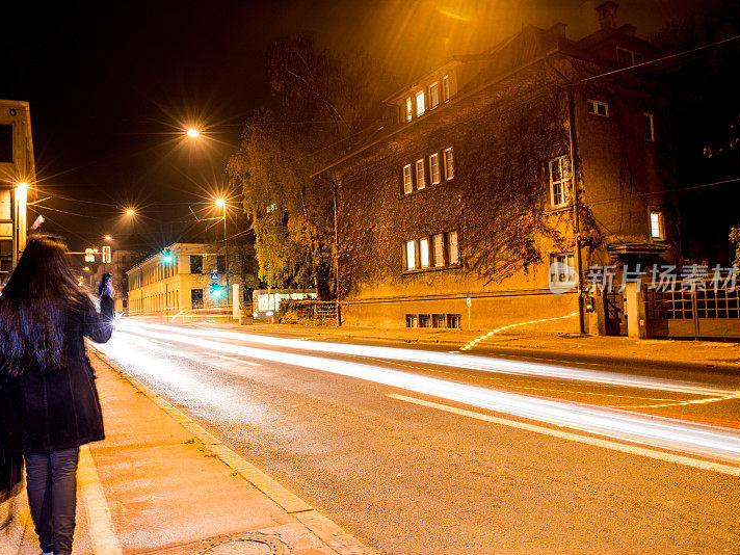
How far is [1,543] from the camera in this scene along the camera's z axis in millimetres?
3624

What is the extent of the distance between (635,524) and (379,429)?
3.43 m

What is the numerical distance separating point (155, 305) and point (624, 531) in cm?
8188

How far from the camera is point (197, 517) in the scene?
3.89m

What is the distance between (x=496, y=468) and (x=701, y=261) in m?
20.3

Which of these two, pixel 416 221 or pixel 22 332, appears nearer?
pixel 22 332

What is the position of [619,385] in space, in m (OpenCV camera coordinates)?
(4.24, 1.83, 9.16)

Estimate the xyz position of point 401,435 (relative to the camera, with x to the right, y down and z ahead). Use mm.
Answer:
(373, 1867, 6322)

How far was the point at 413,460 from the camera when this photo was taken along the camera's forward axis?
5.36 meters

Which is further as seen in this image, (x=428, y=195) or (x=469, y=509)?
(x=428, y=195)

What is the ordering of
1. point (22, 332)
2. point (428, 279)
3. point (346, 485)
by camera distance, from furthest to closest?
1. point (428, 279)
2. point (346, 485)
3. point (22, 332)

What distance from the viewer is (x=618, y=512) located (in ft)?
12.8

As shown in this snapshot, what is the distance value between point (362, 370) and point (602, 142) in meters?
13.4

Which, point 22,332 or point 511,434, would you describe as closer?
point 22,332

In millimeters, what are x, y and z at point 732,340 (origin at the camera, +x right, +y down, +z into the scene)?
(10250, 1779, 15313)

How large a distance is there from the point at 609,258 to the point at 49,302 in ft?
61.2

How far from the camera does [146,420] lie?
7.15 metres

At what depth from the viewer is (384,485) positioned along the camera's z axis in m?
4.71

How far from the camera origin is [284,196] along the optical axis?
33087 millimetres

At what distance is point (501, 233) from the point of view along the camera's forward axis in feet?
71.1

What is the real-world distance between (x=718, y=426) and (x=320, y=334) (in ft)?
72.7

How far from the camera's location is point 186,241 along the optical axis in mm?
68686

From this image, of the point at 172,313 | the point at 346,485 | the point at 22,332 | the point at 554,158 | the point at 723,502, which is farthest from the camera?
the point at 172,313
